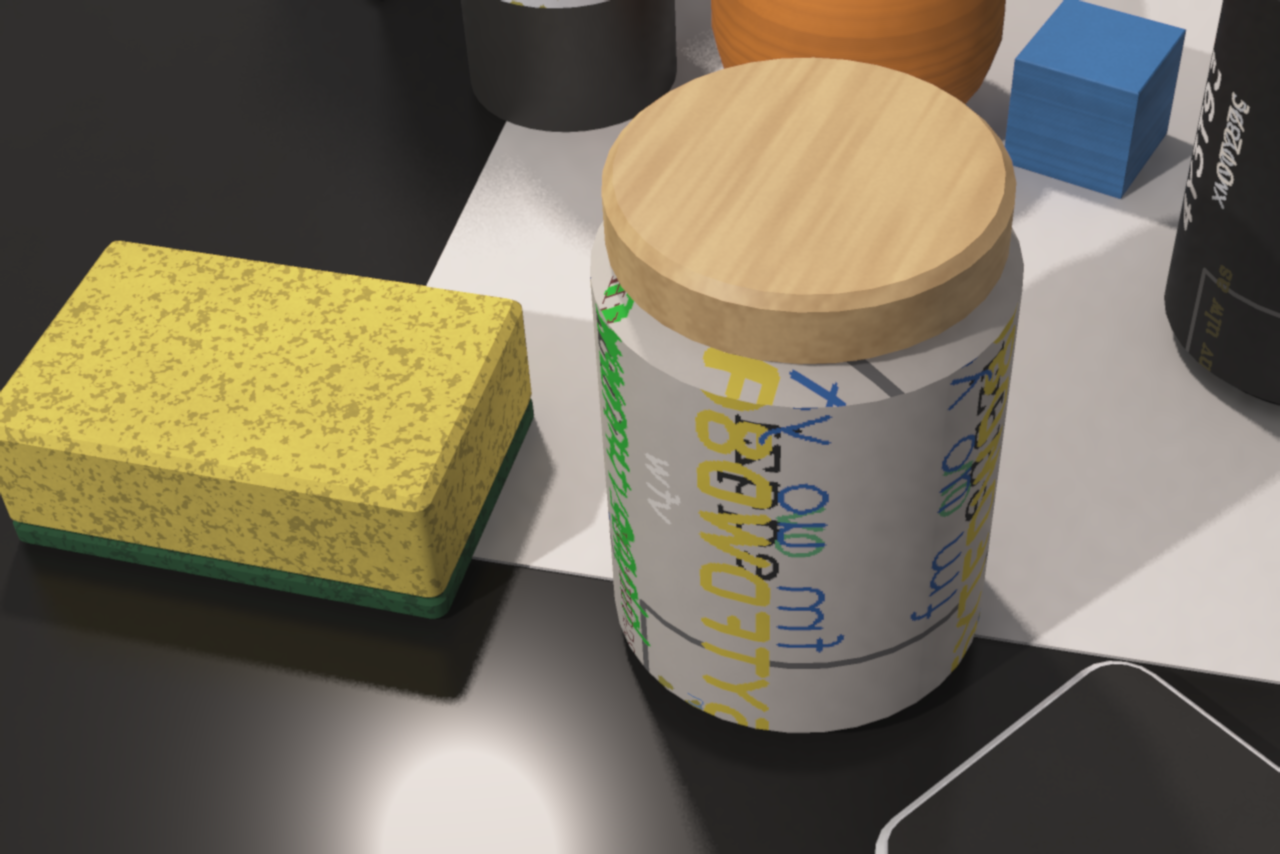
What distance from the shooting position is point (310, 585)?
407mm

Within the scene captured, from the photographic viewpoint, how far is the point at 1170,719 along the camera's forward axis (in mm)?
369

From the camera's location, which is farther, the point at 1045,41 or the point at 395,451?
the point at 1045,41

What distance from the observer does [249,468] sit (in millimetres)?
388

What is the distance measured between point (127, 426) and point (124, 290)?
4.6cm

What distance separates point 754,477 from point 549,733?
88 millimetres

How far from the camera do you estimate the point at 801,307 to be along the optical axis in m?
0.30

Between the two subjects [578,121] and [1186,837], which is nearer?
[1186,837]

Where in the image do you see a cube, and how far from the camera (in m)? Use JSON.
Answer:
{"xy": [1093, 96], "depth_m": 0.482}

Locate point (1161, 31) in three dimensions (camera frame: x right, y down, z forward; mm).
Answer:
(136, -103, 493)

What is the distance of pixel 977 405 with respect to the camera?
0.33 m

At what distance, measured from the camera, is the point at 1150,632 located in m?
0.39

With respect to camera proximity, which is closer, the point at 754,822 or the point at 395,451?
the point at 754,822

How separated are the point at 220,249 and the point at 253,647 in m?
0.14

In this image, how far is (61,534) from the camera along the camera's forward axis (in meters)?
0.42

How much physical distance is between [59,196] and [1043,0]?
29.1cm

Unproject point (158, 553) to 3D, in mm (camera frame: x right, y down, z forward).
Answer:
(-105, 28, 414)

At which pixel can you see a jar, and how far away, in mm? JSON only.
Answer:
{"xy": [804, 385], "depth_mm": 310}

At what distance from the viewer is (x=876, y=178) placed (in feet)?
1.05
